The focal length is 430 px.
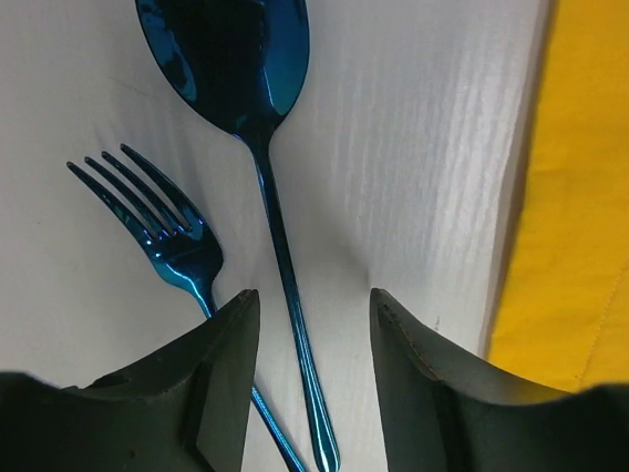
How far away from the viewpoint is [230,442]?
103 millimetres

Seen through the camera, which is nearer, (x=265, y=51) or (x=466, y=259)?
(x=265, y=51)

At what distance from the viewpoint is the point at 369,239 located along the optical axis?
146mm

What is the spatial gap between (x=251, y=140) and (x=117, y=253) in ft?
0.200

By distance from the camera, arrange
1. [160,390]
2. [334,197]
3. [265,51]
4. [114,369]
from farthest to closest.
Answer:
[114,369] → [334,197] → [265,51] → [160,390]

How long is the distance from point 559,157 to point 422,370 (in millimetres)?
93

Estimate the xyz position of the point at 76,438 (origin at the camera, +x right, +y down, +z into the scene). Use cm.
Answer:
(-2.5, 2.1, 4.4)

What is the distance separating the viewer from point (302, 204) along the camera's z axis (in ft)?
0.458

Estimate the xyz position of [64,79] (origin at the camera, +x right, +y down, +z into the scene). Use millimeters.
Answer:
(-70, -44, 120)

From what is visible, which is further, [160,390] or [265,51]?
[265,51]

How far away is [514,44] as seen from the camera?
121mm

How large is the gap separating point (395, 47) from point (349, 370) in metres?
0.118

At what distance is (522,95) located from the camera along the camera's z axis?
12.8cm

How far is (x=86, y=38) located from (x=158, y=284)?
0.078m

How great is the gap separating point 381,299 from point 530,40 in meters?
0.085

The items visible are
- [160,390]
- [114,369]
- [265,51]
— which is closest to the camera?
[160,390]

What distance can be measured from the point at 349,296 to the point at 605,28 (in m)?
0.110

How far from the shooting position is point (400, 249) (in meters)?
0.149

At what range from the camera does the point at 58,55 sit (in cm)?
11.8

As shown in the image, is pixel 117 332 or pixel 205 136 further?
pixel 117 332

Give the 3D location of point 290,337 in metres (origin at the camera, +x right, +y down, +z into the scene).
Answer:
(-0.009, 0.038, 0.163)

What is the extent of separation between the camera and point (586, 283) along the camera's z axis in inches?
6.14

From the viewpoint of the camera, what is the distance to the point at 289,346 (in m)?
0.165
